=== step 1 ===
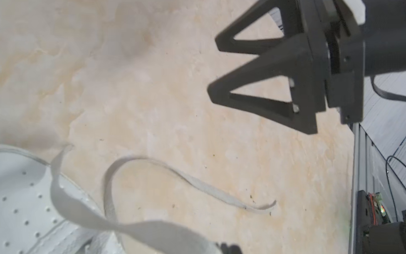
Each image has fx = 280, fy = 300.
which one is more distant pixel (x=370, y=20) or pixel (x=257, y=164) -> pixel (x=257, y=164)
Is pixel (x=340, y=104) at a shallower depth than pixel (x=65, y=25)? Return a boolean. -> True
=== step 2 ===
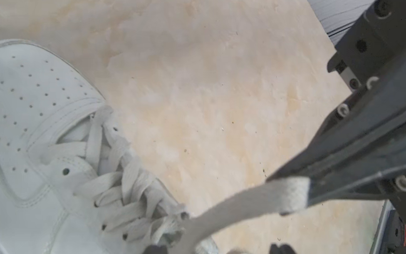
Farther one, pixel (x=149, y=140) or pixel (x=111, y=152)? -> pixel (x=149, y=140)
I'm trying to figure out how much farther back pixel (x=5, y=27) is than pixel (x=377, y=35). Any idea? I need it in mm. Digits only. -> 104
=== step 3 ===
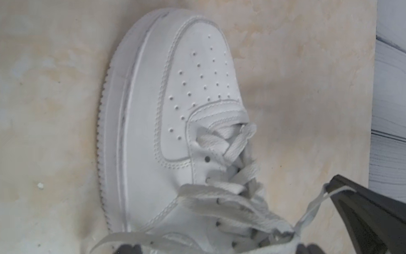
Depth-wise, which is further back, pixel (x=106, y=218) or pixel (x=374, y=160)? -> pixel (x=374, y=160)
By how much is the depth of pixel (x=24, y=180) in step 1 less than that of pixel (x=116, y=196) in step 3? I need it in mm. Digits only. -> 32
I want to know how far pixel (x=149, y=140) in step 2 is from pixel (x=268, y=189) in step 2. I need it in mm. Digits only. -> 202
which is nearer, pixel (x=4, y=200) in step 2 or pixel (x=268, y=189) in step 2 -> pixel (x=268, y=189) in step 2
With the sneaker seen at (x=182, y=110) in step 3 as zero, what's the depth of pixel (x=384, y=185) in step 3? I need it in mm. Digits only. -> 495
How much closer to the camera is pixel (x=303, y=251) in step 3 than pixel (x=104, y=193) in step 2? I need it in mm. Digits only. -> 71
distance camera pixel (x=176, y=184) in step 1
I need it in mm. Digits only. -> 283
